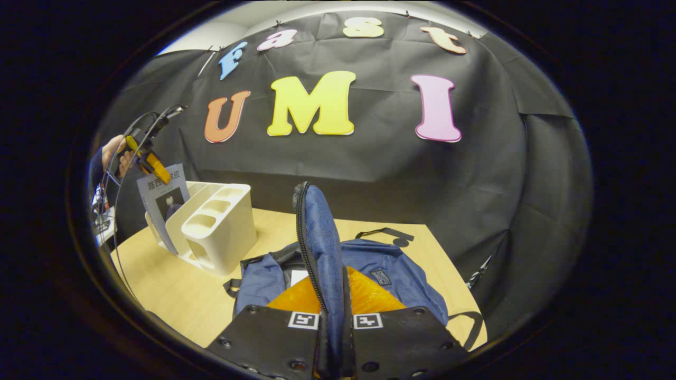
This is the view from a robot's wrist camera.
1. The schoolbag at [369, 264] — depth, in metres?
0.351 m.
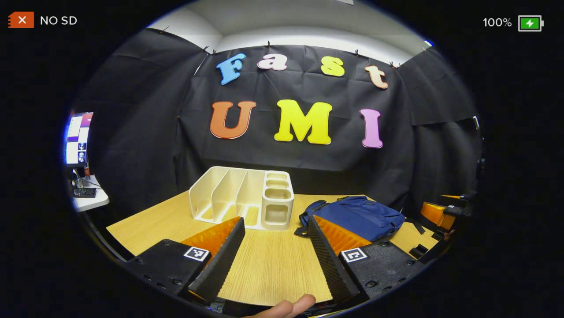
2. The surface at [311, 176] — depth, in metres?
0.798 m.
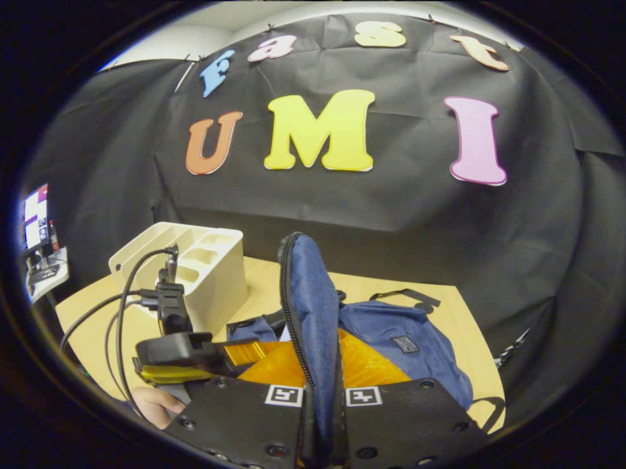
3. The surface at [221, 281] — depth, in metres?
0.384 m.
